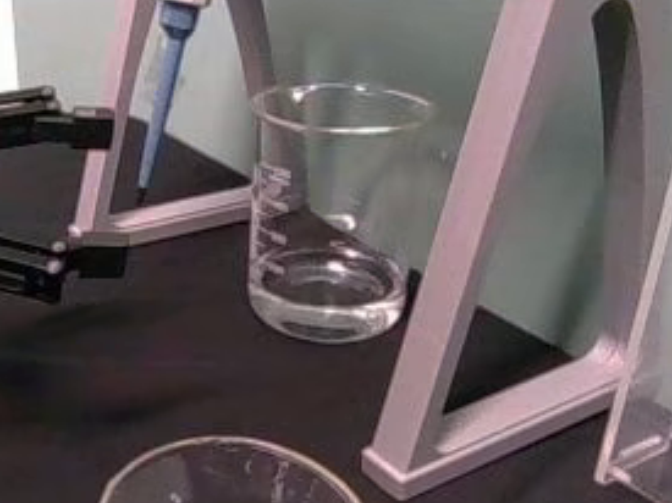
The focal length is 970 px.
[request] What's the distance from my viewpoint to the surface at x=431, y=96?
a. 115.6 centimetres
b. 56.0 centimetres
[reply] b
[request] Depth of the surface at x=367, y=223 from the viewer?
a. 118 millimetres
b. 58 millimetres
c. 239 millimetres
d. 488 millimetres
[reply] d
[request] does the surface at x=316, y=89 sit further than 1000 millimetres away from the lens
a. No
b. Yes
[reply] a
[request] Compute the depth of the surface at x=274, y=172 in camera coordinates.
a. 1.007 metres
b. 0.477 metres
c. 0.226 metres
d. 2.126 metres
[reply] b
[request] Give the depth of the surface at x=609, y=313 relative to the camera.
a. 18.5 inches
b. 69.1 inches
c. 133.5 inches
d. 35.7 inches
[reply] a
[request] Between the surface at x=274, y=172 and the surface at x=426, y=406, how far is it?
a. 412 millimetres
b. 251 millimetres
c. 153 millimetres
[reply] c
